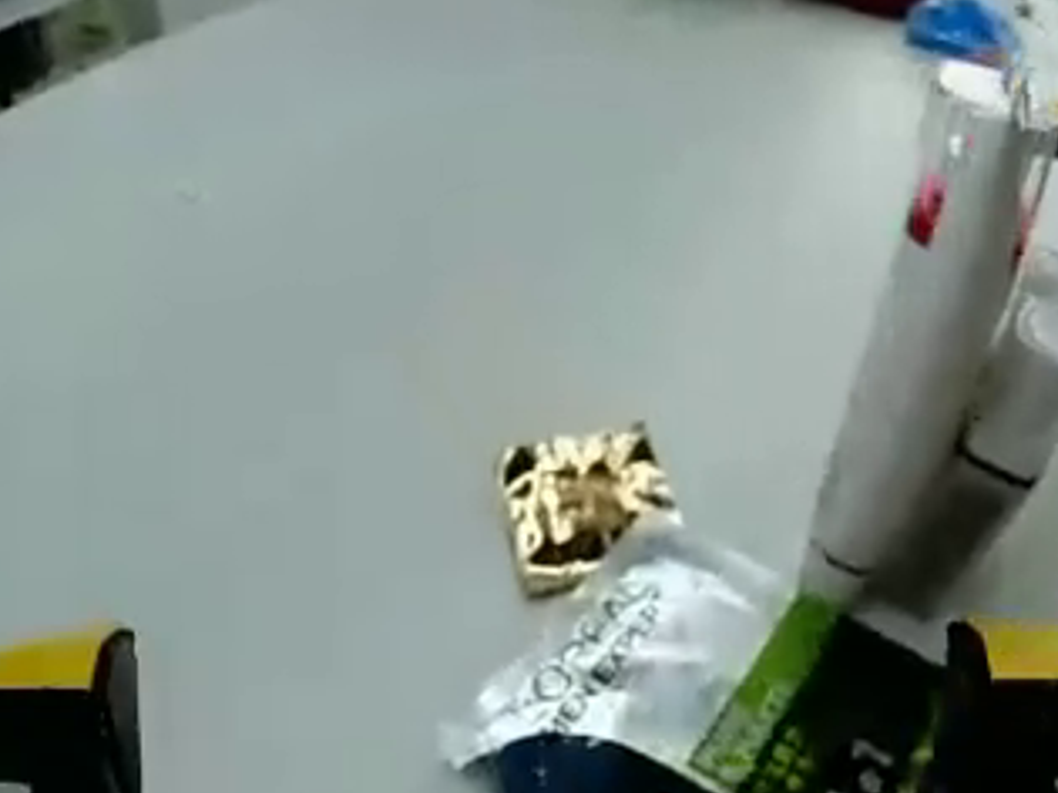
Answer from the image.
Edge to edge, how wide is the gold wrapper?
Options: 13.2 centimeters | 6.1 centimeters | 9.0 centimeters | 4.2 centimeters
6.1 centimeters

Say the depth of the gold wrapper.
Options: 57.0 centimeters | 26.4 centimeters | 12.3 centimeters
26.4 centimeters

